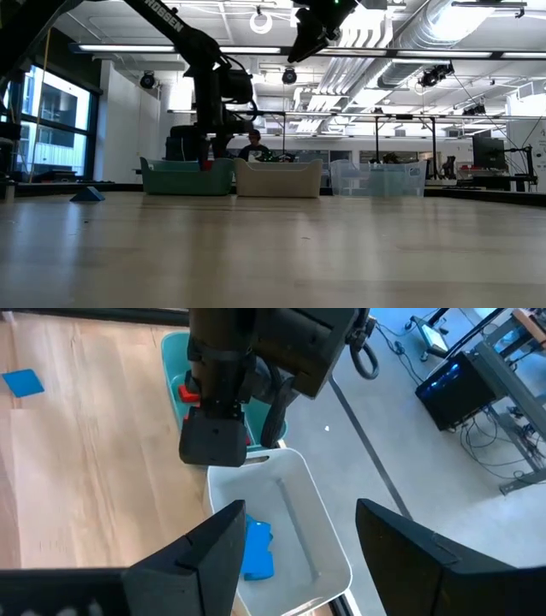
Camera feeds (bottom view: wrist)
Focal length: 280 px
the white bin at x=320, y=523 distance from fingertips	0.27 meters.
